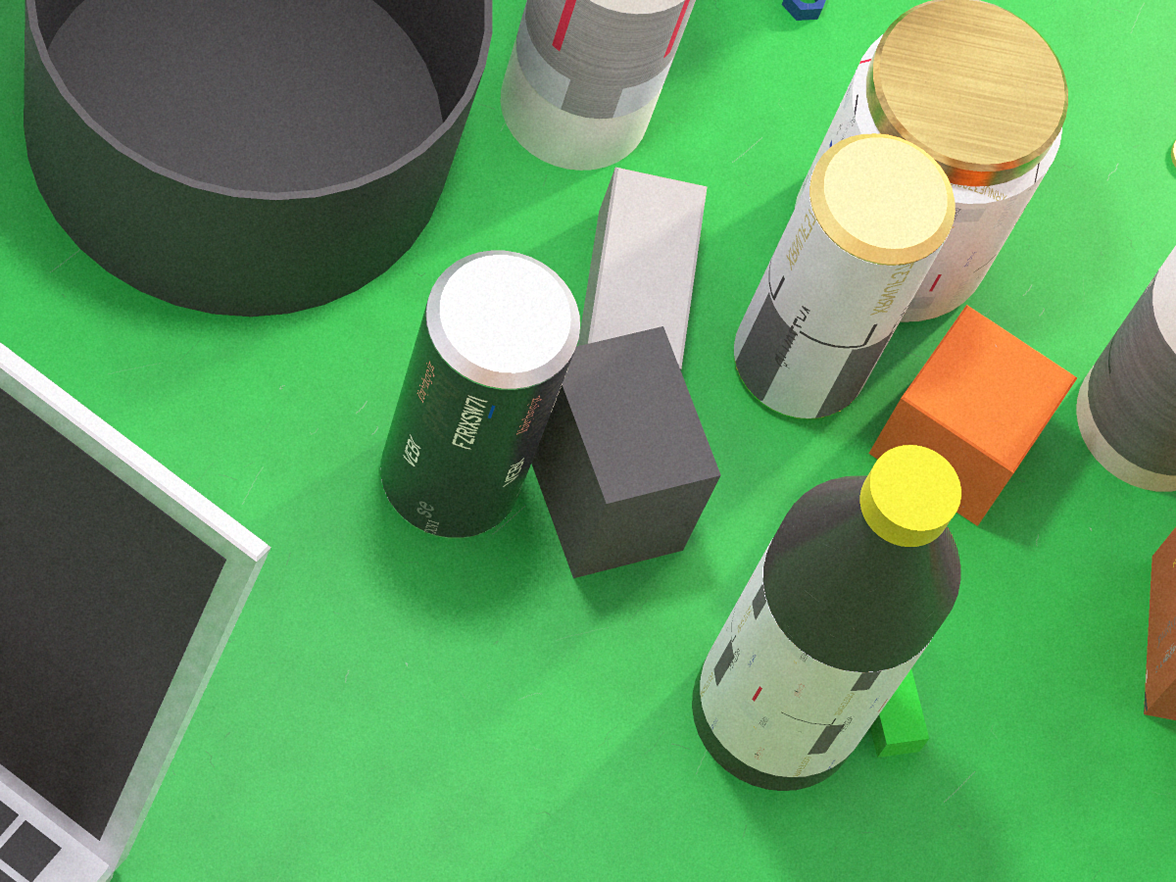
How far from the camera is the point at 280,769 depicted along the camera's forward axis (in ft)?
4.071

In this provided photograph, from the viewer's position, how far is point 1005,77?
4.191 ft

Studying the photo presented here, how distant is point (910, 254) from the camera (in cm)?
122.4

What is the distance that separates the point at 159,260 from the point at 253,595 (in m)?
0.129

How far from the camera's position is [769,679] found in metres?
1.197

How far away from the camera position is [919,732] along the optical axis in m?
1.276

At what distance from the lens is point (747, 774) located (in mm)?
1264

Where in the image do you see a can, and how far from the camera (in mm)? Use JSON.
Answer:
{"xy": [478, 392], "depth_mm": 1180}

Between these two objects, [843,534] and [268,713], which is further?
[268,713]

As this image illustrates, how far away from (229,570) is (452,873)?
0.203 meters

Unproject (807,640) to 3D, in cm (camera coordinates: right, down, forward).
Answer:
(7.3, 6.6, 115.9)

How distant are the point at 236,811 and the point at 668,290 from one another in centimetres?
25.6

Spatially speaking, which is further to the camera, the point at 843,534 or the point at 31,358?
the point at 31,358

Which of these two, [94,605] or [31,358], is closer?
[94,605]

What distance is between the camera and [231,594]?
1.086 meters

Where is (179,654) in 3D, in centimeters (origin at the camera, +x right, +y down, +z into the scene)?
(-13.1, 6.8, 111.5)

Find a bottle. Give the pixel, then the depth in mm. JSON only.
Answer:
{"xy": [831, 621], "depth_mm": 1145}

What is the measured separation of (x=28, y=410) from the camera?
108.7 cm

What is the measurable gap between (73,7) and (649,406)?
0.947 ft
